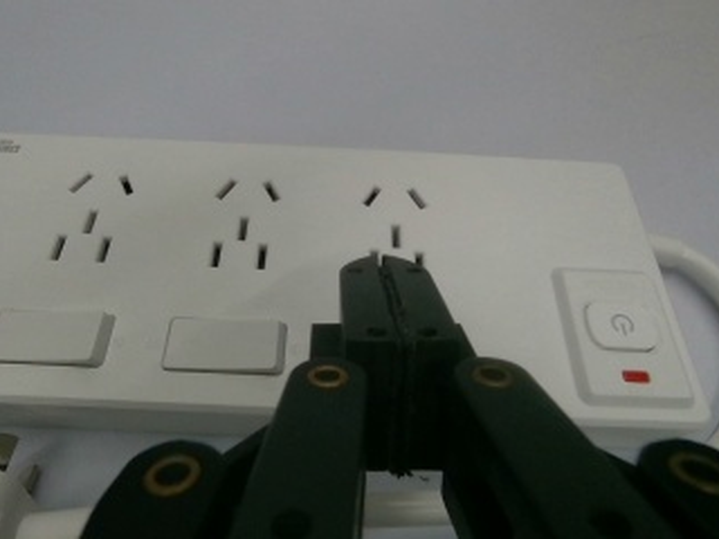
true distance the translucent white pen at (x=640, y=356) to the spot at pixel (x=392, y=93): translucent white pen not found
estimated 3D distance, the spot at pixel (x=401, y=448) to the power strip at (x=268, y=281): 6.6 centimeters
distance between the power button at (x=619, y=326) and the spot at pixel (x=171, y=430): 12.2 centimeters
